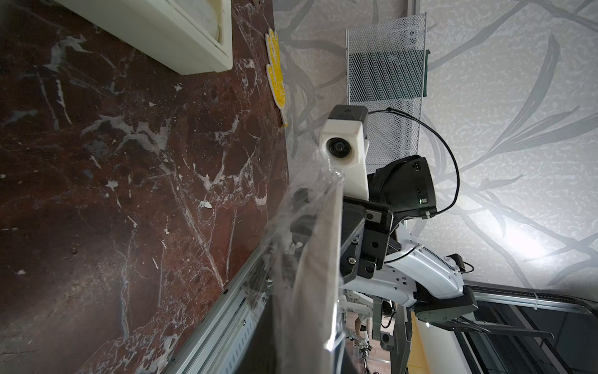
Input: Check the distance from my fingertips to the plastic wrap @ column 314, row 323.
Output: 3.9cm
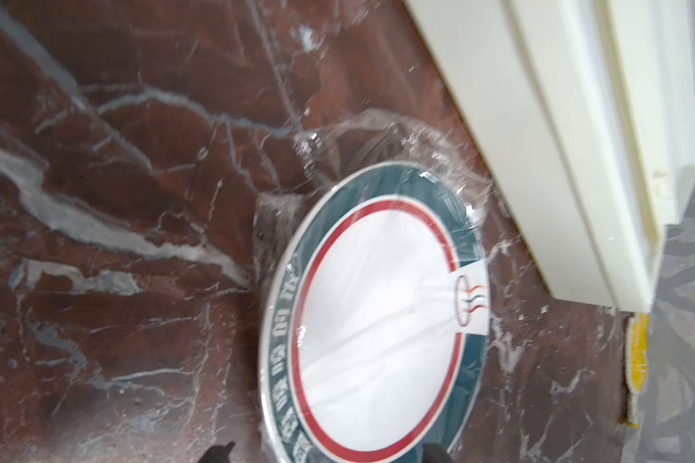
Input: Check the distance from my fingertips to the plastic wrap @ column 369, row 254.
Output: 11.6cm
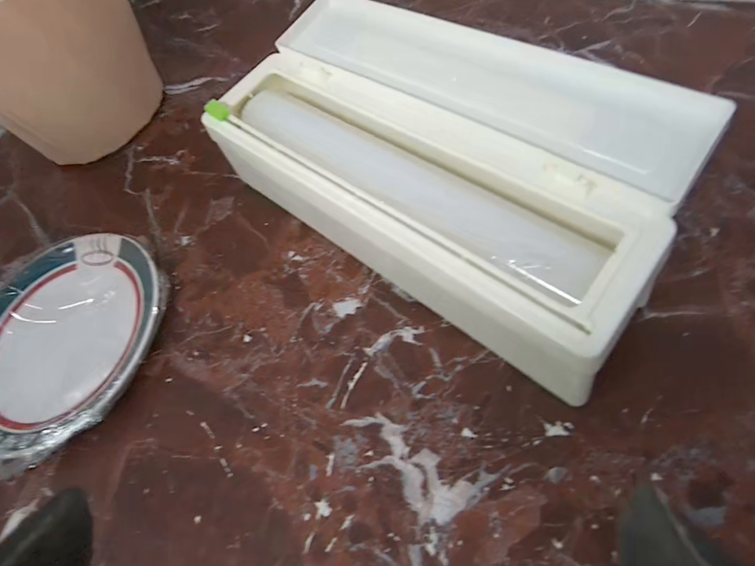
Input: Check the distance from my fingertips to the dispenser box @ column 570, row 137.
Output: 28.3cm
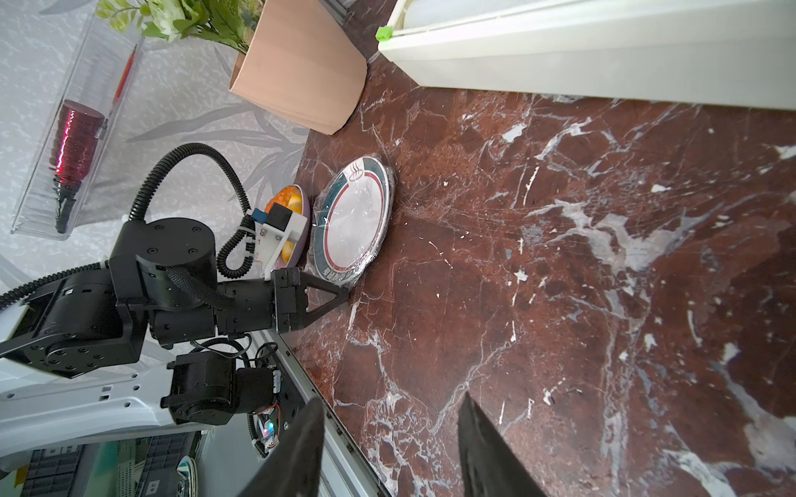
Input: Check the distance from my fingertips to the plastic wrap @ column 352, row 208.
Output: 35.8cm
